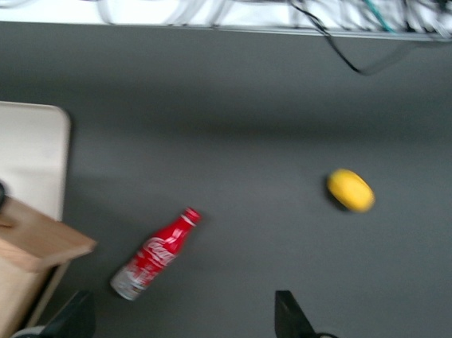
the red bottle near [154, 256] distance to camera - 0.496 metres
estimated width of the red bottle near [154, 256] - 0.054 metres
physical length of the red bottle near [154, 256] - 0.196 metres
